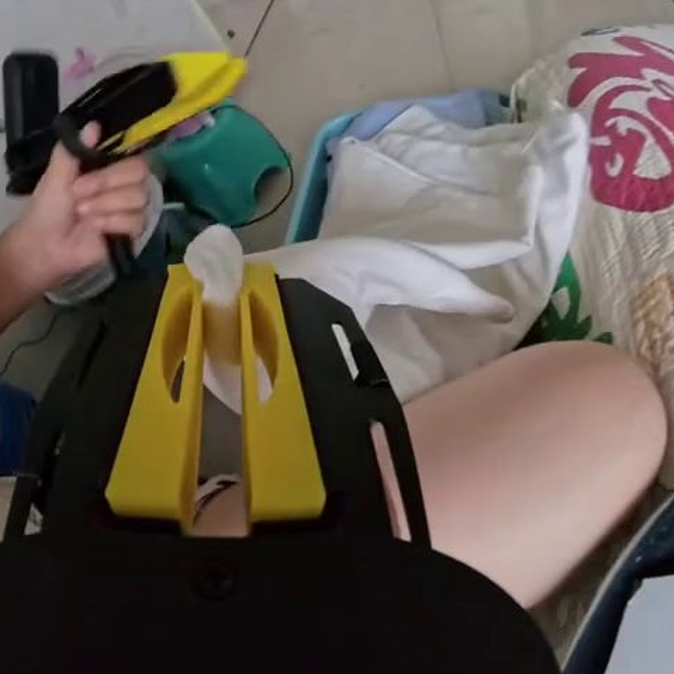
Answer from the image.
(1) Is it the spot at pixel x=224, y=552 or the spot at pixel x=335, y=442 that's farther from the camera?
Solution: The spot at pixel x=335, y=442
(2) Estimate depth: the spot at pixel x=124, y=579.
Solution: 44 mm
(3) If I'm looking through this camera, how far away is the spot at pixel x=436, y=580?
Solution: 54 mm
(4) What depth does the camera see the spot at pixel x=124, y=576 at?
Solution: 44 mm
(5) Find the distance between the spot at pixel x=310, y=450 and the camera.
Solution: 73 mm
(6) From the spot at pixel x=124, y=576, how far is the spot at pixel x=436, y=580?
Solution: 44 mm
(7) Can you tell how far the spot at pixel x=168, y=443 is from the camera?
Solution: 67 mm
